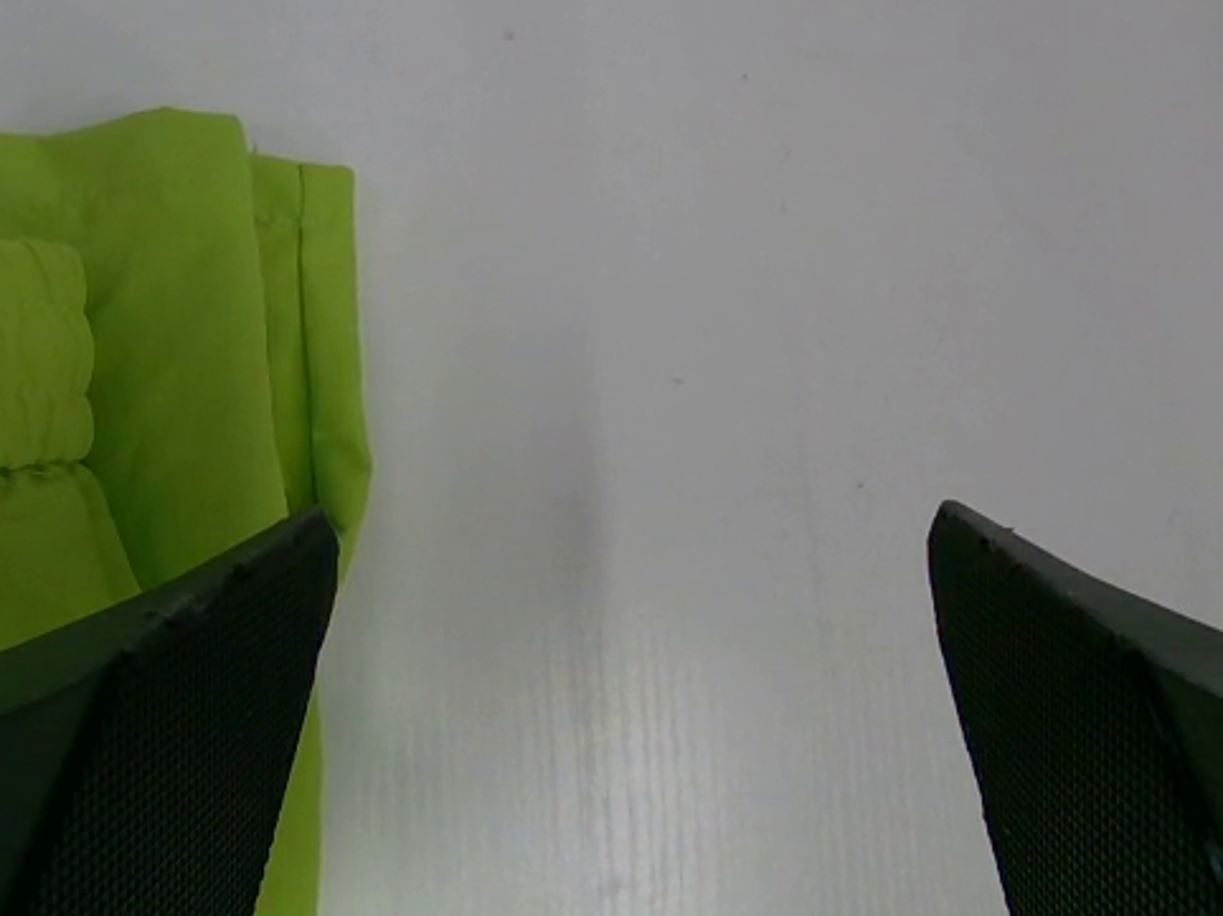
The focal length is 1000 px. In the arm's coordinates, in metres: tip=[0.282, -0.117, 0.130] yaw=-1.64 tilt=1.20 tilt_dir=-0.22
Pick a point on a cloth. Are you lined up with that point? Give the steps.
Cloth: at (92, 336)
Going straight down, the gripper lands at: (458, 600)
Gap right in the picture ≈ -0.089 m
Gap up in the picture ≈ 0.052 m
Picture right, in the arm's axes = (cos(yaw), sin(yaw)) = (cos(-1.64), sin(-1.64)) = (-0.069, -0.998)
Picture up, in the arm's axes = (-sin(yaw), cos(yaw)) = (0.998, -0.069)
Move = gap right × picture right + gap up × picture up = -0.089 × (-0.069, -0.998) + 0.052 × (0.998, -0.069) = (0.058, 0.085) m
Goal = tip + move = (0.282, -0.117) + (0.058, 0.085) = (0.340, -0.032) m
Distance to move = √(0.058² + 0.085²) = 0.103 m
Lined up (within 0.02 m)? 0.103 ≥ 0.02, so no
